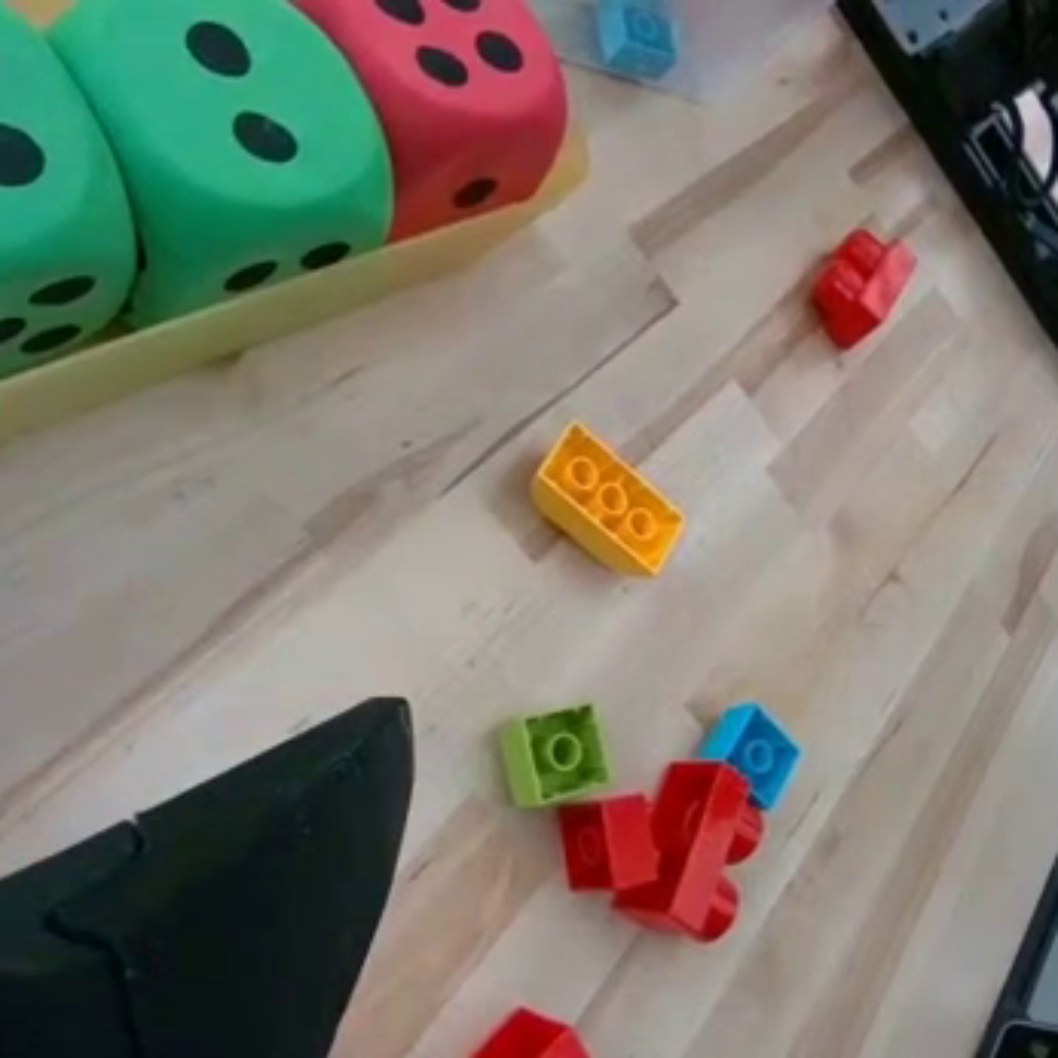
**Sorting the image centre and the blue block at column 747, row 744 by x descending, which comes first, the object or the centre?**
The object.

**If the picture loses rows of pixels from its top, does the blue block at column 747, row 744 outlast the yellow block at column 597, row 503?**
Yes.

